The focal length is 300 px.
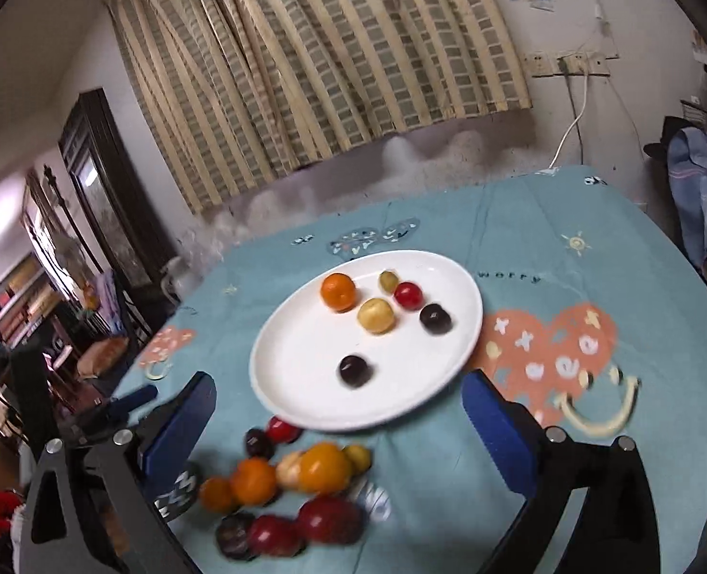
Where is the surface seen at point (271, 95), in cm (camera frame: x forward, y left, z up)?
(78.5, 25.7, 62.3)

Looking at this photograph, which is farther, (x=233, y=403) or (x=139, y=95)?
(x=139, y=95)

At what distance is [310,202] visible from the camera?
1170mm

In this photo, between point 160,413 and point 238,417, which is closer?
point 160,413

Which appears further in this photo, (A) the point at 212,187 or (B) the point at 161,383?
(A) the point at 212,187

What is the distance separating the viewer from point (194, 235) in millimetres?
1177

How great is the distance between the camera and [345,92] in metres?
0.765

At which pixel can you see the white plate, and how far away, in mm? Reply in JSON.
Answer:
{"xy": [297, 360], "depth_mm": 334}

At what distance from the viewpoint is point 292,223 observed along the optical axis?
125.4 centimetres

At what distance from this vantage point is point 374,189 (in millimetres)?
1072

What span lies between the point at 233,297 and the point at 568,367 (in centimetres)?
53.9

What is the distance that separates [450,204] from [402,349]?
0.323 m

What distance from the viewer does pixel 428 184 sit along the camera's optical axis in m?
1.005

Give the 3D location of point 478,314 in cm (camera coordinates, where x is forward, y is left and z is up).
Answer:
(24.8, -11.3, -2.5)

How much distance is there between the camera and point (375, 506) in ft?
0.564

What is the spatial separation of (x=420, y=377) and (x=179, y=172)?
1.373 meters

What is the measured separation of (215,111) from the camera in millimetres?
969

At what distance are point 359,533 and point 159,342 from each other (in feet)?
1.753
